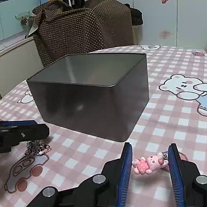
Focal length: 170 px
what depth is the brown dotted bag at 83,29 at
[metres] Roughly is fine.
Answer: about 0.83 m
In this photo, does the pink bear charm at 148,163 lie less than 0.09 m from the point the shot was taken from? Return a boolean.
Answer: false
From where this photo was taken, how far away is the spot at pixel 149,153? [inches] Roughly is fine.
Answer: about 6 in
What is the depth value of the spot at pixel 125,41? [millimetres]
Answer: about 1087 mm
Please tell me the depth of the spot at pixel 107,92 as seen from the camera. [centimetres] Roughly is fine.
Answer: about 15 cm
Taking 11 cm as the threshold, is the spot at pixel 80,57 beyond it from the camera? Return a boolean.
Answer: true
